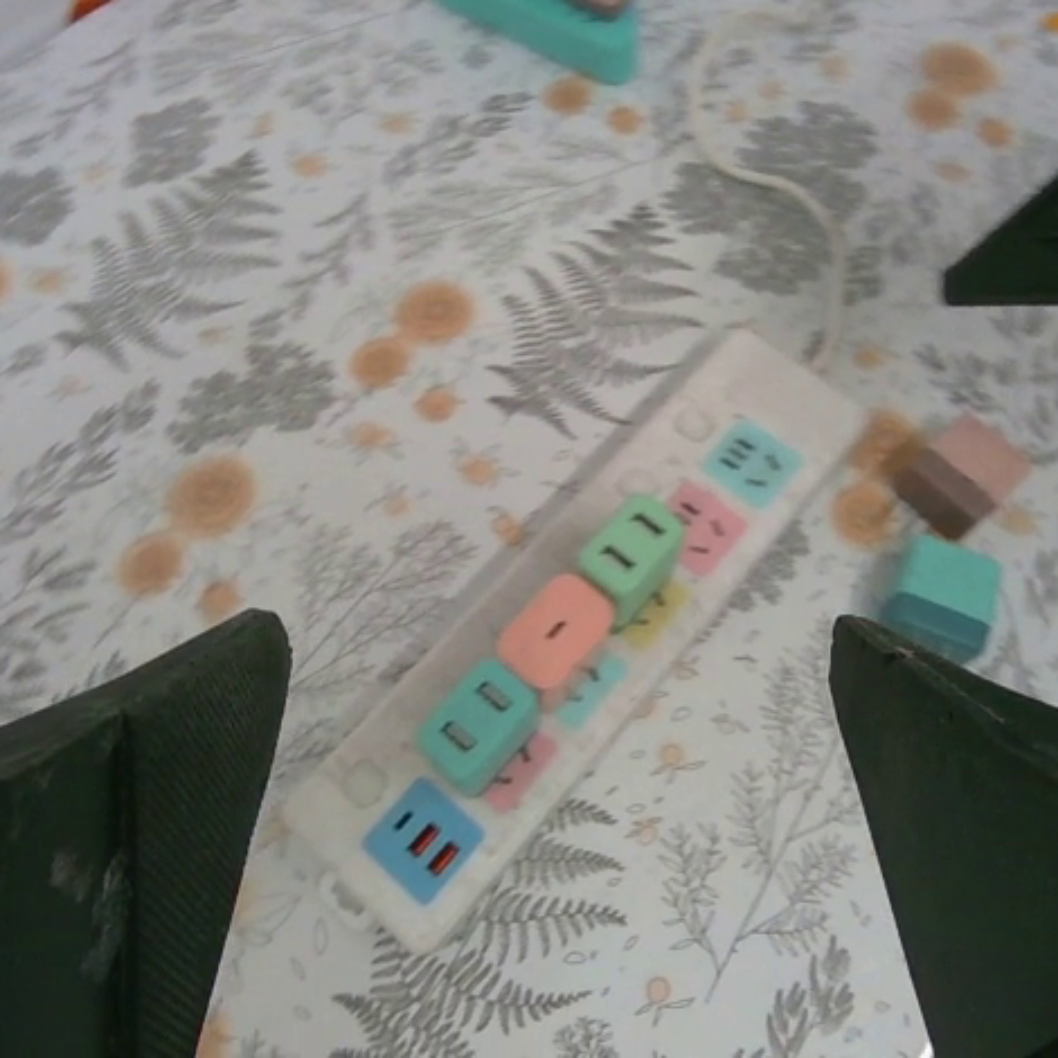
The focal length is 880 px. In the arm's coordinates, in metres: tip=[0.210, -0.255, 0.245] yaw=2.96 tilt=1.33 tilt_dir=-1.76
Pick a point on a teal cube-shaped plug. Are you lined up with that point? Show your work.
Teal cube-shaped plug: at (948, 584)
Going straight down, the gripper lands at: (556, 816)
Gap right in the image ~ 0.167 m
Gap up in the image ~ 0.095 m
Image right, in the arm's axes = (cos(yaw), sin(yaw)) = (cos(2.96), sin(2.96)) = (-0.984, 0.181)
Image up, in the arm's axes = (-sin(yaw), cos(yaw)) = (-0.181, -0.984)
Move = gap right * image right + gap up * image up = 0.167 * (-0.984, 0.181) + 0.095 * (-0.181, -0.984) = (-0.182, -0.063) m
Target = tip + move = (0.210, -0.255) + (-0.182, -0.063) = (0.028, -0.318) m
Length of the move = sqrt((-0.182)**2 + (-0.063)**2) = 0.193 m
Lined up (within 0.02 m)? 0.193 >= 0.02, so no
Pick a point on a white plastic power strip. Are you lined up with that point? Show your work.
White plastic power strip: at (372, 793)
Going straight down, the gripper lands at: (556, 816)
Gap right in the image ~ -0.070 m
Gap up in the image ~ 0.006 m
Image right, in the arm's axes = (cos(yaw), sin(yaw)) = (cos(2.96), sin(2.96)) = (-0.984, 0.181)
Image up, in the arm's axes = (-sin(yaw), cos(yaw)) = (-0.181, -0.984)
Move = gap right * image right + gap up * image up = -0.070 * (-0.984, 0.181) + 0.006 * (-0.181, -0.984) = (0.068, -0.019) m
Target = tip + move = (0.210, -0.255) + (0.068, -0.019) = (0.278, -0.274) m
Length of the move = sqrt(0.068**2 + (-0.019)**2) = 0.071 m
Lined up (within 0.02 m)? 0.071 >= 0.02, so no
